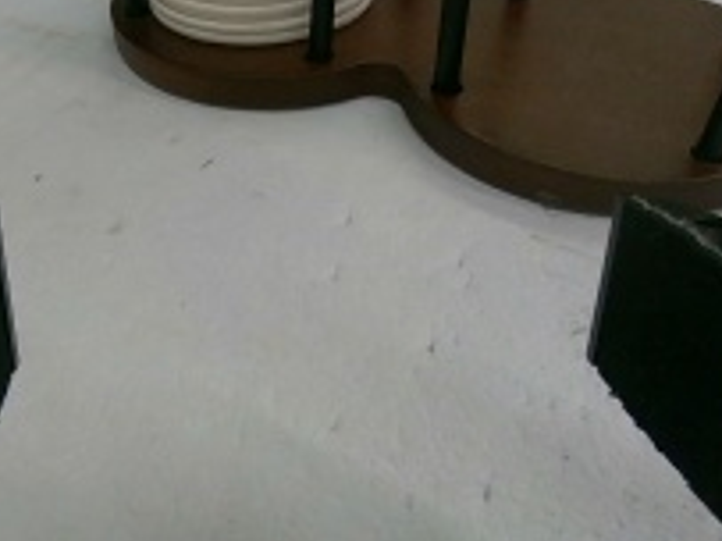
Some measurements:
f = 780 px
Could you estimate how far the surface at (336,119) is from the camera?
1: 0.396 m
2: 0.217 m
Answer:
2
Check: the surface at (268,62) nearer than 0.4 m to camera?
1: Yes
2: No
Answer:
1
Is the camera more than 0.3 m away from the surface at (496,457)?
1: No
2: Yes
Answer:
1
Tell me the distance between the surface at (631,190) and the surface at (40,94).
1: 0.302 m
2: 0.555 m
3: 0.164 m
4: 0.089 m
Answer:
3
